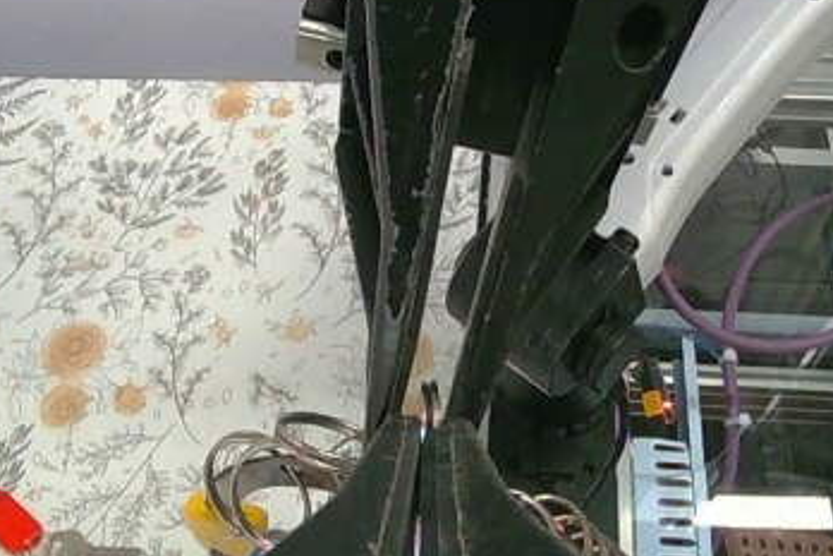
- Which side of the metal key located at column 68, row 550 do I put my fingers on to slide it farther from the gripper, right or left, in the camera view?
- right
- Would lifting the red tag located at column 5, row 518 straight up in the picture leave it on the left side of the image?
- yes
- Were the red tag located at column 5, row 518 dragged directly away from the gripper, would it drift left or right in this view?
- left
